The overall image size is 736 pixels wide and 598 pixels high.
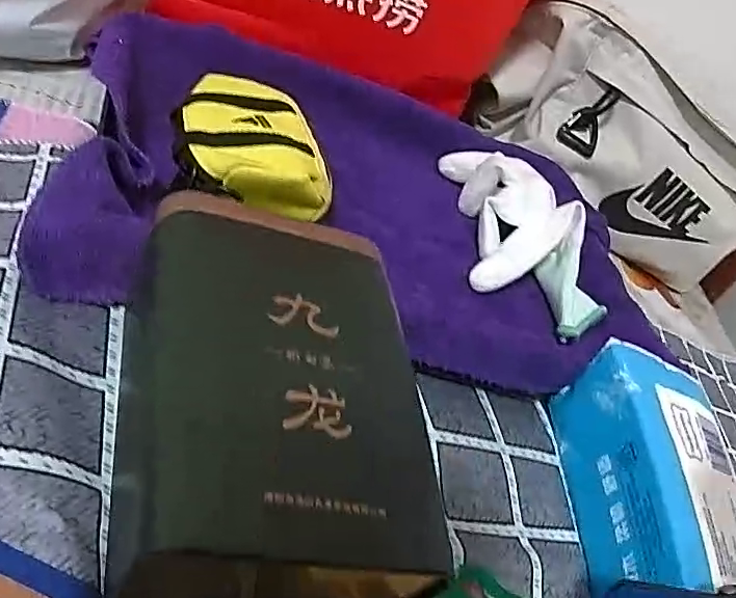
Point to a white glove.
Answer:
(513, 217)

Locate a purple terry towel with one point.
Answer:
[346, 186]

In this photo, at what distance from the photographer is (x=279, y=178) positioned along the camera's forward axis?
268 mm

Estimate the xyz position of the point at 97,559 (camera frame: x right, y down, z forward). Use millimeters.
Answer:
(-74, 71, 154)

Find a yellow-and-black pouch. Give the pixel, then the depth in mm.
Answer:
[253, 160], 275 mm

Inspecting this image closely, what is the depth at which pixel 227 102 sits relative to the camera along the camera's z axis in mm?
314

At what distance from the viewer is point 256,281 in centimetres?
17.6

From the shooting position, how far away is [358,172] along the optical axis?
14.95 inches

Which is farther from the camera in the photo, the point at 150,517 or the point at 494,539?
the point at 494,539

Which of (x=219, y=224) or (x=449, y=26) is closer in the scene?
(x=219, y=224)

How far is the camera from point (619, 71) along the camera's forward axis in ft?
1.481

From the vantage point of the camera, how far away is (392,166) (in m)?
0.409

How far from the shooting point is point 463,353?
0.900 feet

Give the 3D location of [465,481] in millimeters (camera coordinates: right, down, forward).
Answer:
(42, 73, 256)

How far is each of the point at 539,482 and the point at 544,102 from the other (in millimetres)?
309

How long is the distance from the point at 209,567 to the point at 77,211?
0.133 metres

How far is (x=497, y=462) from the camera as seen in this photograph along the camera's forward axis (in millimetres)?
273

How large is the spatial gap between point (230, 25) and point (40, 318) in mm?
255

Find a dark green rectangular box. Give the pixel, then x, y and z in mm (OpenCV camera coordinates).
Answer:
[273, 404], at (-22, 25, 148)

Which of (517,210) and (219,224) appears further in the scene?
(517,210)

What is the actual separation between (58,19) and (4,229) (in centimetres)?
15.8
